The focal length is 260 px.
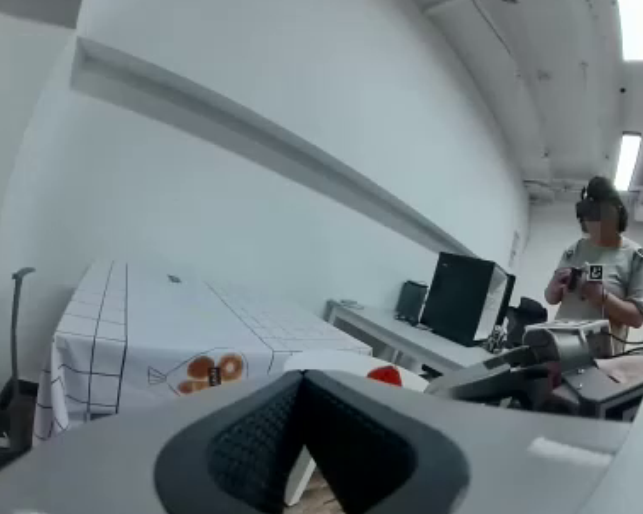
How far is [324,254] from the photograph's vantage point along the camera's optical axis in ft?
4.049

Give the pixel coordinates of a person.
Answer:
(597, 269)

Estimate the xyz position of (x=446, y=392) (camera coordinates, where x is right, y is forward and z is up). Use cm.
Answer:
(10.7, 19.4, -11.5)

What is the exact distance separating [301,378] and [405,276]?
1725mm

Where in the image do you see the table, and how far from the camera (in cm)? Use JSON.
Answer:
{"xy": [165, 320], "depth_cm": 44.2}

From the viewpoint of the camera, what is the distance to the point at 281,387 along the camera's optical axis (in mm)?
93

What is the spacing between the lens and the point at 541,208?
11.775ft

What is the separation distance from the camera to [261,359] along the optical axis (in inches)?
17.44

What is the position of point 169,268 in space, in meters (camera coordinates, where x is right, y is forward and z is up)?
(-0.533, 0.816, -0.041)

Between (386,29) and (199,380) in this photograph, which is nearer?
(199,380)

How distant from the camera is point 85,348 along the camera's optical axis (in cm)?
26.9

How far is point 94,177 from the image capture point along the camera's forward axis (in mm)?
614

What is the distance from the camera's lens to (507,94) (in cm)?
196.7

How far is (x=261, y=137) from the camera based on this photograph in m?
0.935

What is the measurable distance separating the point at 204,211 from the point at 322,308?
740 mm

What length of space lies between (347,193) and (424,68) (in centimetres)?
106.5

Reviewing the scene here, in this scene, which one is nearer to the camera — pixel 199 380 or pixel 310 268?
pixel 199 380

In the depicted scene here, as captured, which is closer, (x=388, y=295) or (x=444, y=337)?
(x=444, y=337)

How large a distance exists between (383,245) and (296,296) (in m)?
0.635
